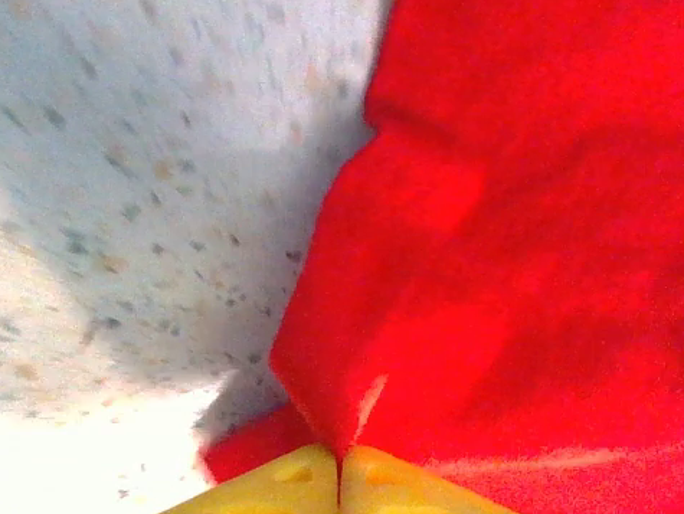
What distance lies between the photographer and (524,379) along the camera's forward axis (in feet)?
0.404

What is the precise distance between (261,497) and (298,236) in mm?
52

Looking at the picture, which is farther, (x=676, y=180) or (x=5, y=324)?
(x=676, y=180)

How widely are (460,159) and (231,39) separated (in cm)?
5.0

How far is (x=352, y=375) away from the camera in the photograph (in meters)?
0.099

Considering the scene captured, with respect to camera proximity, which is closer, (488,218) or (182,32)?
(182,32)

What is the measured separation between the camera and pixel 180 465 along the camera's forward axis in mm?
114

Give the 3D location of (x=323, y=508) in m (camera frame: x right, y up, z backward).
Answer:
(-0.002, -0.031, -0.069)

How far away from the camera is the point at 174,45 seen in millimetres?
94

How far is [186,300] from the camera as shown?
0.106m

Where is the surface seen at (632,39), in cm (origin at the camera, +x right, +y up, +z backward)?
(5.9, 4.4, -11.6)

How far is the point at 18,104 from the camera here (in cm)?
8.8

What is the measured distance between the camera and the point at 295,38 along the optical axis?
10.0 cm

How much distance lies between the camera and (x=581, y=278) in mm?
126

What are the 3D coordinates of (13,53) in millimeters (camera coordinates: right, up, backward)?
(-51, 31, -86)

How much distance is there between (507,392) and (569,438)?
0.63 inches

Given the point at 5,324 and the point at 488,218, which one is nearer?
the point at 5,324

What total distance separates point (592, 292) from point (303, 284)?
6.6 centimetres

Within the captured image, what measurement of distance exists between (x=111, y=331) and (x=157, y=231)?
2.1cm

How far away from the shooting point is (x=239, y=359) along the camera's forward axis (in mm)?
112

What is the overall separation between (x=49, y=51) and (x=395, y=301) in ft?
0.243
